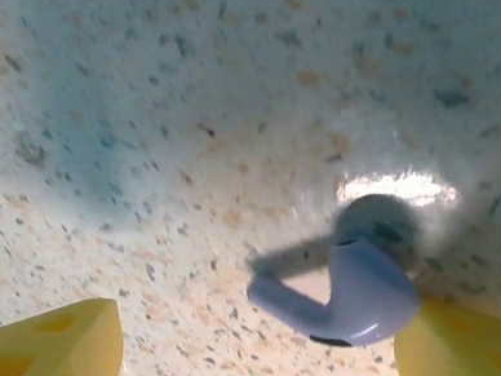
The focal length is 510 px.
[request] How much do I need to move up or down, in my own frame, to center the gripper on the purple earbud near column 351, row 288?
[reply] up: 0.011 meters
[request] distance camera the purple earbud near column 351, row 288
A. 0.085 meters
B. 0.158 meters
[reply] A.
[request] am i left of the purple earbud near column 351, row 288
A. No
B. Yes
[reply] B.
